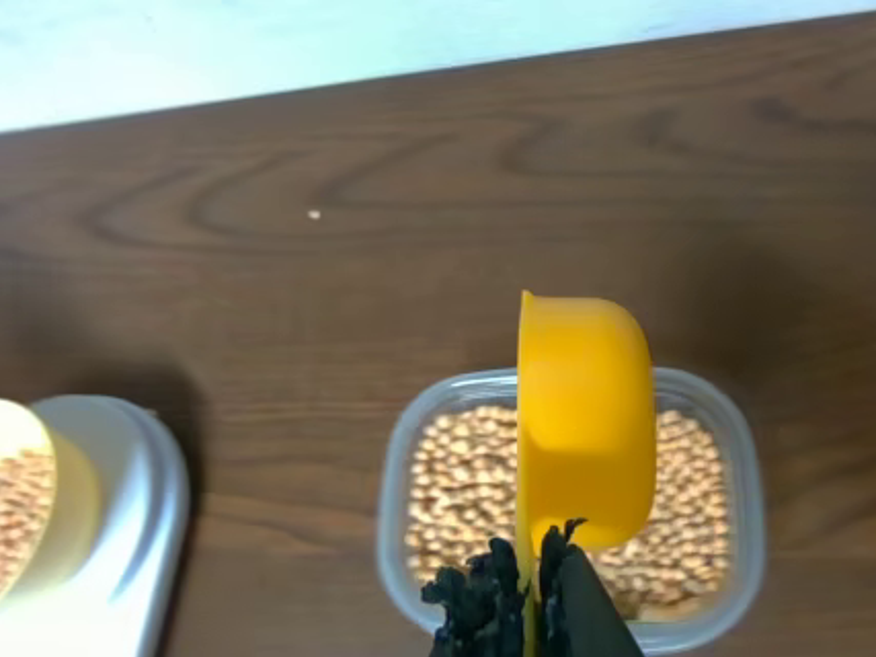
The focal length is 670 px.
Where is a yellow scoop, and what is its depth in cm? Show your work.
Position in the image: (583, 352)
Opposite edges: (519, 437), (652, 438)
Apparent size = √((652 − 519)² + (438 − 437)²) = 133 px
Actual size ≈ 2.9 cm
Depth = focal length × actual size ÷ apparent size = 670 × 2.9 ÷ 133 = 14.6 cm
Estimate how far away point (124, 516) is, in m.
0.36
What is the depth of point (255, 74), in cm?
50.9
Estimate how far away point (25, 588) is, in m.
0.32
